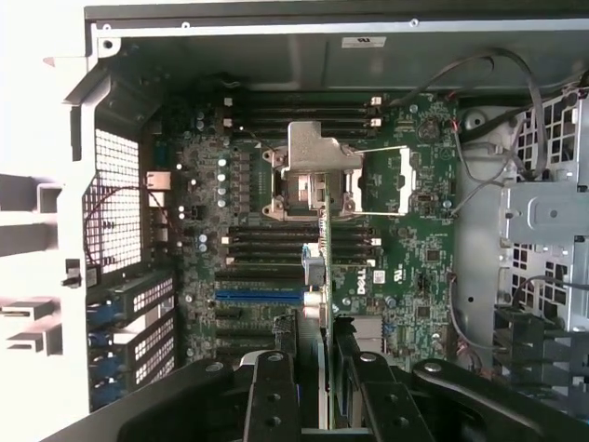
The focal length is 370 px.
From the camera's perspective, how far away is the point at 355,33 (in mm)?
228

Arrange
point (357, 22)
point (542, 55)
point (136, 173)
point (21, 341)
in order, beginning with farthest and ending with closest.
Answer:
1. point (21, 341)
2. point (136, 173)
3. point (542, 55)
4. point (357, 22)

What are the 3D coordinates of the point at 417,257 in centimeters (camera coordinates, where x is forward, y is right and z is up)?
(37.1, 12.5, -3.7)

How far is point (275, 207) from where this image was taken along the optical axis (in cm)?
37.0

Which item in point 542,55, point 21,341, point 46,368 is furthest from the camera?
point 46,368

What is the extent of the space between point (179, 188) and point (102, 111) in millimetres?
123

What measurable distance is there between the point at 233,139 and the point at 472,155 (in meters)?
0.248

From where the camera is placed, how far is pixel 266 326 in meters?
0.381

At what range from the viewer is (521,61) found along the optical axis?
0.880 ft

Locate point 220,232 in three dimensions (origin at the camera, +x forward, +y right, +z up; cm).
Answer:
(37.8, -7.6, -1.2)

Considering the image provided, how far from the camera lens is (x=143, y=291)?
307 mm

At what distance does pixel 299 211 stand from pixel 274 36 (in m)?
0.168

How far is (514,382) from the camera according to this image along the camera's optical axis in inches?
11.78

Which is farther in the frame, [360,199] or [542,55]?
[360,199]

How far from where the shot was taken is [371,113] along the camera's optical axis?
0.349 metres

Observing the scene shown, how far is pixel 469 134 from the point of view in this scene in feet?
1.226

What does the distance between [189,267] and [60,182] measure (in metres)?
0.176

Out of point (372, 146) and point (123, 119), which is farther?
point (372, 146)

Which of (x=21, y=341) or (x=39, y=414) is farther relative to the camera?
(x=39, y=414)

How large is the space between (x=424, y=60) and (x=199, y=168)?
0.230 metres

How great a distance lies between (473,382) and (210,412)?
6.8 cm

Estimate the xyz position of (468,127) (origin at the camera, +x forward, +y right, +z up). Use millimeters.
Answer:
(377, 179, 96)

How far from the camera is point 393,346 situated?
1.234 feet
